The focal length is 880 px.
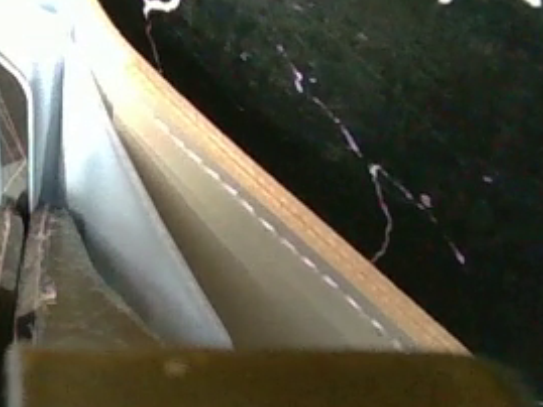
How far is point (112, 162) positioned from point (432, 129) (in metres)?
0.05

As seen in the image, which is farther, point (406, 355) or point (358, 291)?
point (358, 291)

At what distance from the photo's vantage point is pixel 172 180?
12.1cm

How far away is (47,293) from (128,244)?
31 mm

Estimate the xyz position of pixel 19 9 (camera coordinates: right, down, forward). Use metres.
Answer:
(-0.038, -0.029, 0.126)

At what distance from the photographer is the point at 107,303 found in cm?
9.7

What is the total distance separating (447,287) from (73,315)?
4.5cm

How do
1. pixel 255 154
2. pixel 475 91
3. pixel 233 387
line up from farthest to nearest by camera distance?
pixel 255 154, pixel 475 91, pixel 233 387

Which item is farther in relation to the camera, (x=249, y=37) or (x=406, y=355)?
(x=249, y=37)

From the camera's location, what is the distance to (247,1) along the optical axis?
0.354 feet

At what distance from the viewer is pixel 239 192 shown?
0.11m

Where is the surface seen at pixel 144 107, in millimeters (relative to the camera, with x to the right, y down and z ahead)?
(-17, -13, 119)

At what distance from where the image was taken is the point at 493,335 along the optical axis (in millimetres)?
109

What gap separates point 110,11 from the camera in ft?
0.41

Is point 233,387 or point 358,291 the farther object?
point 358,291

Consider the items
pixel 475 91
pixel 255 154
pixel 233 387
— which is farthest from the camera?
pixel 255 154

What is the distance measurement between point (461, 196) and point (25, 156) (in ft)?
0.24

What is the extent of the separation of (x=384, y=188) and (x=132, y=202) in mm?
38

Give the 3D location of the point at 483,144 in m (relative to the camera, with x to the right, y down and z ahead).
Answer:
(0.021, -0.006, 0.097)

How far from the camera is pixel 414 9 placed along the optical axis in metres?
0.09

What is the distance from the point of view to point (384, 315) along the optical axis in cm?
10.9

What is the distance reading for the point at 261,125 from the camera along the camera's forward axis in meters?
0.12
